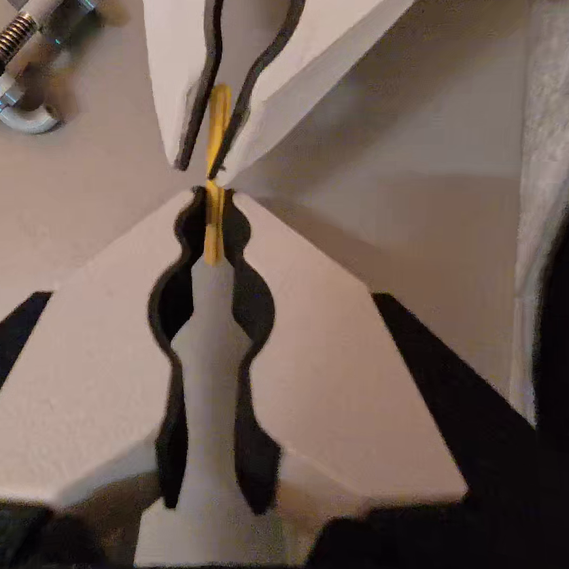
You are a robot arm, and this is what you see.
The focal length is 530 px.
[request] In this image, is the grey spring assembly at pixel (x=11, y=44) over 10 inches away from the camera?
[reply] No
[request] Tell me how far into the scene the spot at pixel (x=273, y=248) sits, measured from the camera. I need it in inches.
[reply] It's 4.3 inches away.
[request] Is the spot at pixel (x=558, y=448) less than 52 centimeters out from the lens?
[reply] Yes
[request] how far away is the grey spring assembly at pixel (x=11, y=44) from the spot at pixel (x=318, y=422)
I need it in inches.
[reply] About 5.9 inches, straight-line.
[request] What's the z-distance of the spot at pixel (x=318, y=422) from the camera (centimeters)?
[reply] Its depth is about 7.6 centimeters.
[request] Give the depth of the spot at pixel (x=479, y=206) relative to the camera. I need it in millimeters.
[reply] It's about 196 millimeters away.
